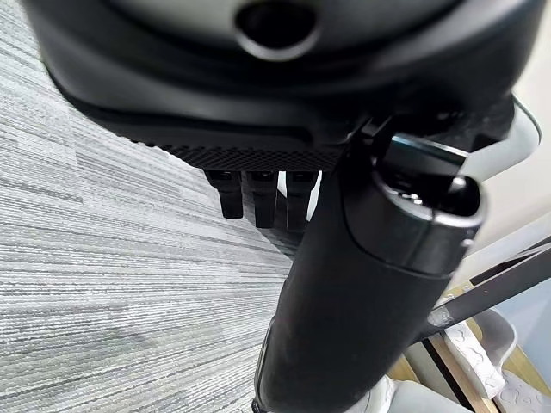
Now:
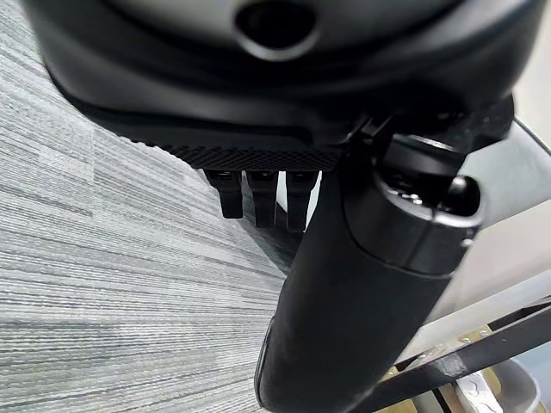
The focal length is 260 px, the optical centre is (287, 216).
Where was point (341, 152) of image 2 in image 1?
on the gripper
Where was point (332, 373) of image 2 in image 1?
on the gripper
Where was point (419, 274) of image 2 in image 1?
on the gripper
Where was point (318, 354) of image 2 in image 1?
on the gripper
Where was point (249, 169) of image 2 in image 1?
on the gripper
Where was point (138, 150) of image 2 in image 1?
hidden
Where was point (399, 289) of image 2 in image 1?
on the gripper
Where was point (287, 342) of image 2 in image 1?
on the gripper
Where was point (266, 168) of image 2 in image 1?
on the gripper
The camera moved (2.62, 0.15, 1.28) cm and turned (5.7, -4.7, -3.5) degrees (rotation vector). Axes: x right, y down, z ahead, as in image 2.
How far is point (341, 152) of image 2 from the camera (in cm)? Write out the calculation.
Same point in image 1: it moves with the camera, so can't triangulate
Depth ≈ 6.8 cm
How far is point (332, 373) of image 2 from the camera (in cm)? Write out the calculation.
Same point in image 1: it moves with the camera, so can't triangulate
Depth ≈ 8.8 cm
